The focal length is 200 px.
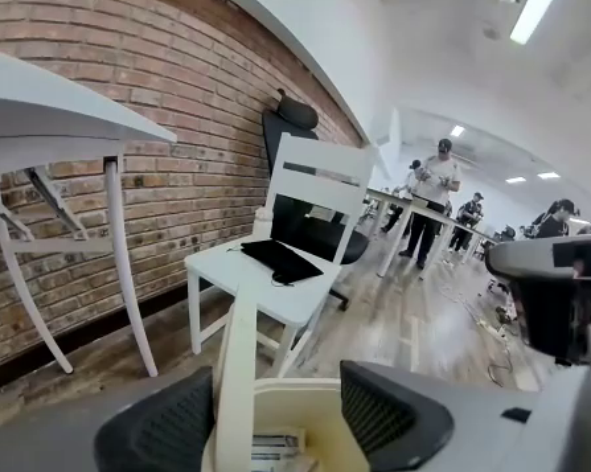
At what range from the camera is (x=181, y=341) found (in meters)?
0.670

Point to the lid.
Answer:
(237, 360)

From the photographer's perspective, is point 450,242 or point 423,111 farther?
point 450,242

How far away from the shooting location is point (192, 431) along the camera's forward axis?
0.049 m

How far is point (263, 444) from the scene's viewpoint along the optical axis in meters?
0.313

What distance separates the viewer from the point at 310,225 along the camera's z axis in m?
1.070

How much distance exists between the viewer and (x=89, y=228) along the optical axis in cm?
46.4

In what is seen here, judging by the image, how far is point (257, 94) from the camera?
0.938m

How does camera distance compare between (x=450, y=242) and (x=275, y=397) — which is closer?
(x=275, y=397)

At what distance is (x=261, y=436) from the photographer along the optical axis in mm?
328

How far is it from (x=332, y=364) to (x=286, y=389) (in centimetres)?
59.4

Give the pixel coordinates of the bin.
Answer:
[351, 456]

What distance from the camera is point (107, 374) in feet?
1.367

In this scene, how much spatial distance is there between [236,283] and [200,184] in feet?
1.922

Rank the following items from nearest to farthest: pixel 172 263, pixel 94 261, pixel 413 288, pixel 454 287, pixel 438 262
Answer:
pixel 94 261 < pixel 172 263 < pixel 413 288 < pixel 454 287 < pixel 438 262

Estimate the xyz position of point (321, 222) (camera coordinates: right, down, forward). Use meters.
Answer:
(0.158, -0.080, 1.204)

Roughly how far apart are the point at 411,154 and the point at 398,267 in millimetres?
4651

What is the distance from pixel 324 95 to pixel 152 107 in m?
1.391

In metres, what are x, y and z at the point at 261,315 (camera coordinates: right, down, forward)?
(-0.172, 0.403, 0.948)
